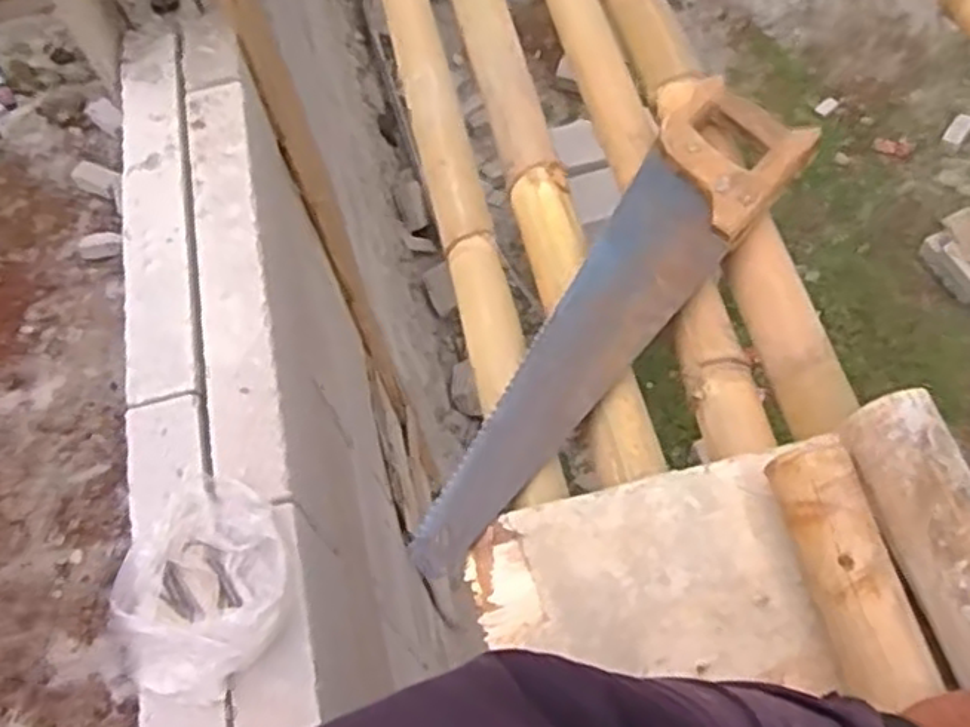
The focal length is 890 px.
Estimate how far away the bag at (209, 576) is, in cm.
78.4
